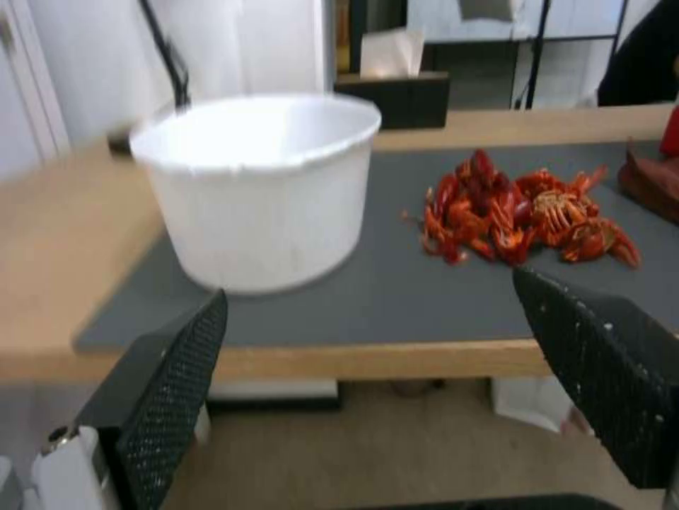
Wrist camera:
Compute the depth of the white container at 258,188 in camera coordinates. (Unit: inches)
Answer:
Roughly 9.2 in.
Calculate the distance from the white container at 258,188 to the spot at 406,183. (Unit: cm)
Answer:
That's roughly 30.8 cm.
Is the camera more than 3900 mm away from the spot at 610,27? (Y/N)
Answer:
N.
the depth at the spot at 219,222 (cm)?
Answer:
That's 24.5 cm.
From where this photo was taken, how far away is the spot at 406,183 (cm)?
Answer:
I'd say 49.7 cm.
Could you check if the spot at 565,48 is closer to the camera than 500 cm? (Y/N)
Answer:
Y.
